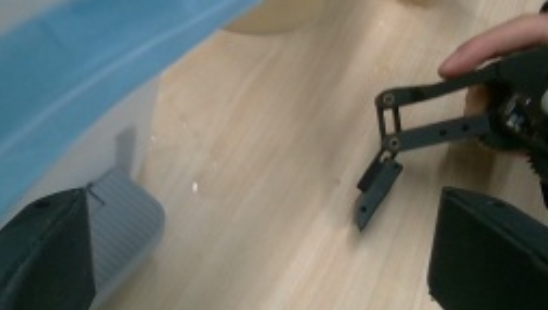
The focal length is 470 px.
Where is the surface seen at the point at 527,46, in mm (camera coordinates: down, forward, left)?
(-50, 238, -117)

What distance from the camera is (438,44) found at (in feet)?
1.268

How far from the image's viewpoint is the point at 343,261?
25.2cm

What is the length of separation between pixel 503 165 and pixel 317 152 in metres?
0.129

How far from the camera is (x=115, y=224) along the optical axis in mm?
193

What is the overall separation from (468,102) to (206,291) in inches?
6.82

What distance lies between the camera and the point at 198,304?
0.216 metres

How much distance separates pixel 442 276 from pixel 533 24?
0.598 feet

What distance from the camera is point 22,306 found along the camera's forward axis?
0.062 m

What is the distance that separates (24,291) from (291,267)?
0.616ft

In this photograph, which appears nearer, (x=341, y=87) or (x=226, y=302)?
(x=226, y=302)

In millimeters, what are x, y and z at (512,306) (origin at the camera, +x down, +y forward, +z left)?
(25, 79, -38)

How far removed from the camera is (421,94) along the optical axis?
24.3cm

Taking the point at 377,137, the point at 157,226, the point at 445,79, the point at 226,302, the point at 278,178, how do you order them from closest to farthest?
the point at 157,226
the point at 226,302
the point at 445,79
the point at 278,178
the point at 377,137

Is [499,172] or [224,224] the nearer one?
[224,224]

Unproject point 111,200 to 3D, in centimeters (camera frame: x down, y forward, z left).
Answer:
(2.0, 19.8, 7.1)

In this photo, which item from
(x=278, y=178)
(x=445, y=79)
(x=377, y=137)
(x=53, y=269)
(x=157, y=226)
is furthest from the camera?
(x=377, y=137)

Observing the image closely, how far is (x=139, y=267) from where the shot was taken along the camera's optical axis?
21.7 cm

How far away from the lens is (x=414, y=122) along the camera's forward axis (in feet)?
1.075

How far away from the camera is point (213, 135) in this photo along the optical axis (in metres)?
0.274

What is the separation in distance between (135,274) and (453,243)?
0.161m

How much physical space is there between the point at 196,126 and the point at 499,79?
0.511ft

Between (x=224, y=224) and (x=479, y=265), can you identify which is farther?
(x=224, y=224)
